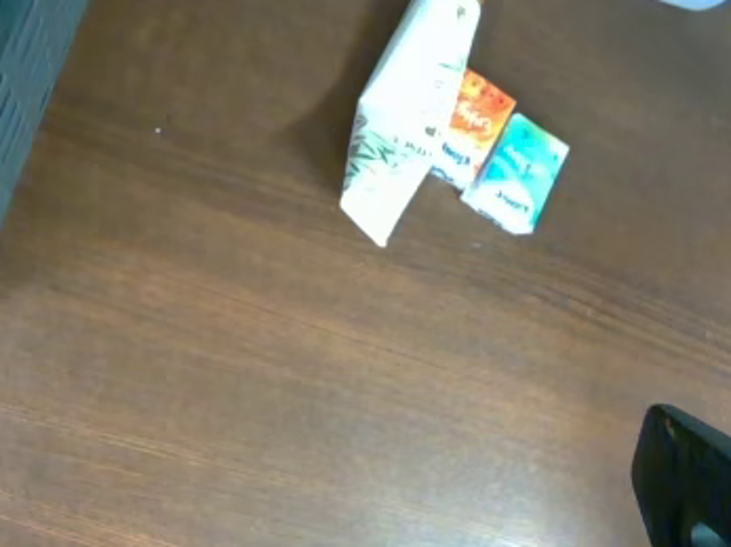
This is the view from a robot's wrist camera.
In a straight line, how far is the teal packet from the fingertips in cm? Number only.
42.1
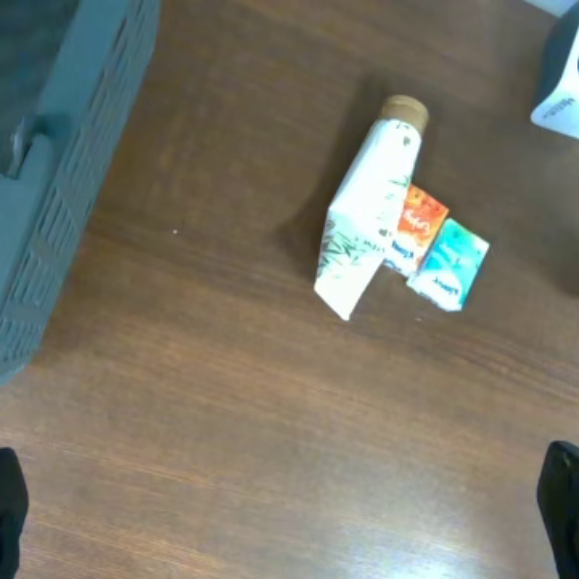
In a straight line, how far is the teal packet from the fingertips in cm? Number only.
42.9
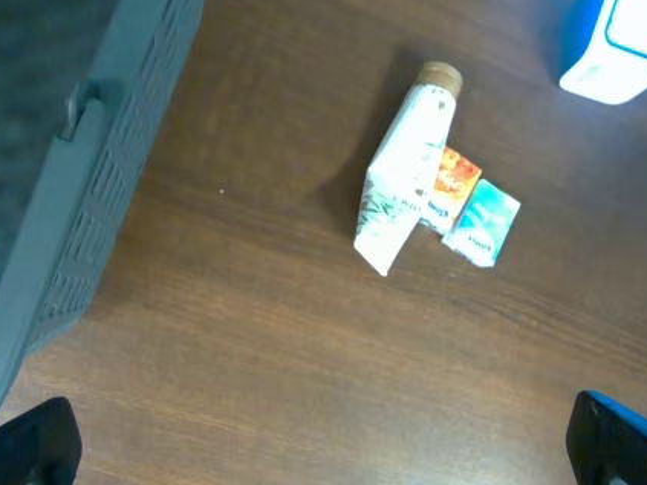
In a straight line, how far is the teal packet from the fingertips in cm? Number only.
42.2
